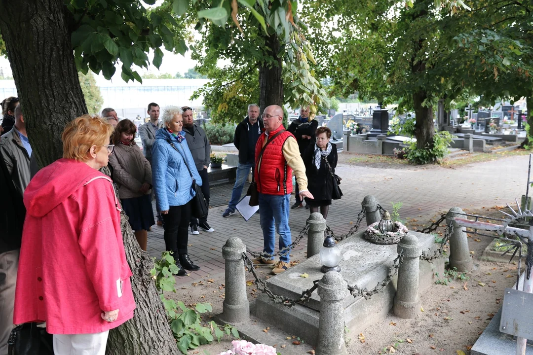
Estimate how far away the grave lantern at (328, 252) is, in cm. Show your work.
Edges: (328, 235), (331, 270)
Real size ≈ 35.4 cm
Apparent size = √((331 - 328)² + (270 - 235)²) = 35 px
Focal length ≈ 450 px
Distance = focal length · real size / apparent size = 450 · 35.4 / 35 = 455.1 cm
